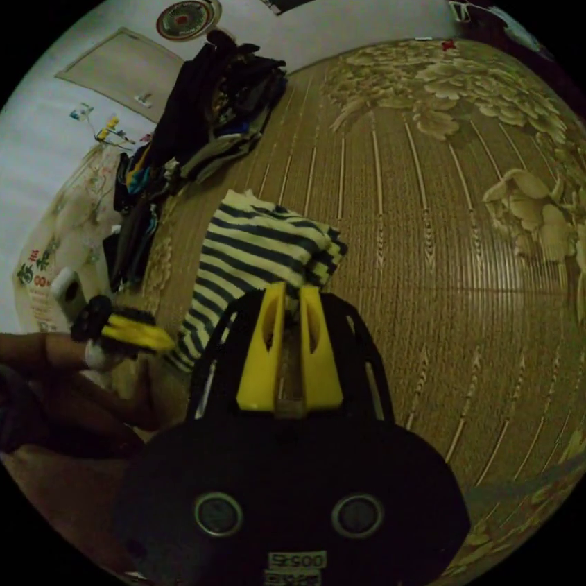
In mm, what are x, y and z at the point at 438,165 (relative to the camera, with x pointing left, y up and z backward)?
(-262, 228, -246)

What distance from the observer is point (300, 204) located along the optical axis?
0.395 m

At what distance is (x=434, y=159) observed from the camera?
0.823 ft

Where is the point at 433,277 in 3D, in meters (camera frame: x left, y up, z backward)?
(-0.199, 0.023, -0.236)

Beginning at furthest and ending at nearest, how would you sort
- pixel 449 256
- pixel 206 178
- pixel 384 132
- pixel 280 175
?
pixel 206 178 → pixel 280 175 → pixel 384 132 → pixel 449 256

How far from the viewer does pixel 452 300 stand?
0.706 feet

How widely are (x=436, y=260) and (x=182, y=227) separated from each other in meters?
0.889

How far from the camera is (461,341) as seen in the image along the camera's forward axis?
198 mm

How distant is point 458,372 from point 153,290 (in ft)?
3.566

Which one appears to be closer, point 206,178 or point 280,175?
point 280,175

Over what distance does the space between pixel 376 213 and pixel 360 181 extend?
3.33 inches

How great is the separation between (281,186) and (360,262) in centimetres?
29.1

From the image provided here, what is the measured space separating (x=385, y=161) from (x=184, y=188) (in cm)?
101.2

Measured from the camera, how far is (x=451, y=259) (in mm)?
224

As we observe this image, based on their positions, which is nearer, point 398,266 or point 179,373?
point 398,266

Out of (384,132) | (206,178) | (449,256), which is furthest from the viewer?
(206,178)

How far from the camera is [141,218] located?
2.945 feet

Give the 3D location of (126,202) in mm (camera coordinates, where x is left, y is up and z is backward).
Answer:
(1239, 677, -1039)

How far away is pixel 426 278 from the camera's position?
0.788ft

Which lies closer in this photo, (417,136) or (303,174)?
(417,136)

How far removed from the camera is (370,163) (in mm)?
319

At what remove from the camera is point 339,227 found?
0.333m

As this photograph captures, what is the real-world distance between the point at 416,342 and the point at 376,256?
0.142 metres
